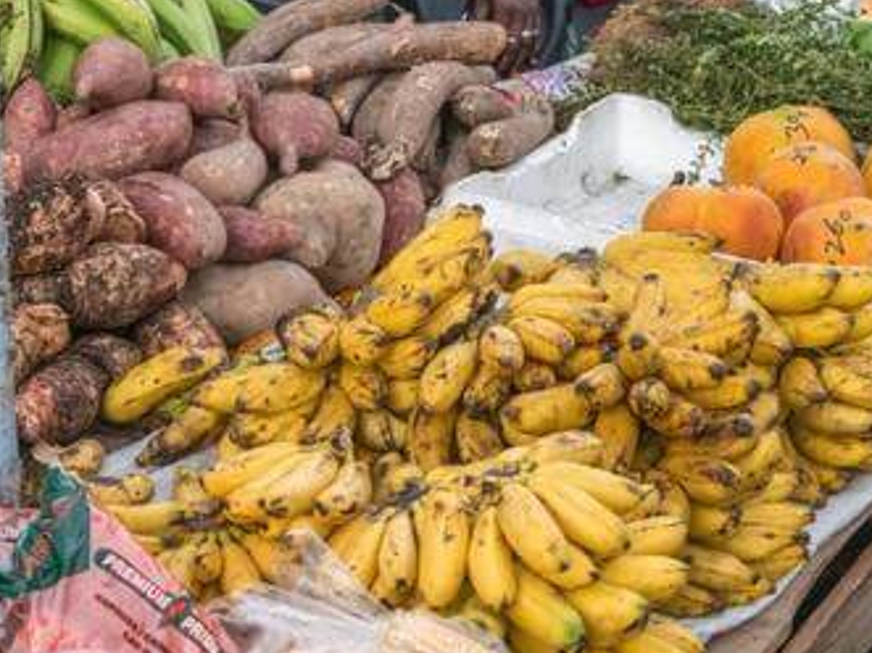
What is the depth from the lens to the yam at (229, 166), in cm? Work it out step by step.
Edge pixels: (256, 142), (203, 195)
Physical span across the line of sight ≈ 12.0 cm
Span in the image = √((256 − 203)² + (195 − 142)²) = 75 px
Focal length ≈ 1780 px
Distance = focal length × physical span / span in the image = 1780 × 12.0 / 75 = 284.8 cm
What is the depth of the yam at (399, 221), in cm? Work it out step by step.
Edge pixels: (412, 170), (380, 261)
Physical span across the line of sight ≈ 17.0 cm
Span in the image = √((412 − 380)² + (261 − 170)²) = 96 px
Distance = focal length × physical span / span in the image = 1780 × 17.0 / 96 = 315.2 cm
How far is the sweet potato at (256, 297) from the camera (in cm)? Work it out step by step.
Edge pixels: (202, 318), (302, 266)
Physical span across the line of sight ≈ 17.4 cm
Span in the image = √((302 − 202)² + (318 − 266)²) = 113 px
Distance = focal length × physical span / span in the image = 1780 × 17.4 / 113 = 274.1 cm
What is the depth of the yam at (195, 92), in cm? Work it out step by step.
Edge pixels: (154, 85), (246, 100)
Physical span across the line of sight ≈ 15.5 cm
Span in the image = √((246 − 154)² + (100 − 85)²) = 93 px
Distance = focal length × physical span / span in the image = 1780 × 15.5 / 93 = 296.7 cm
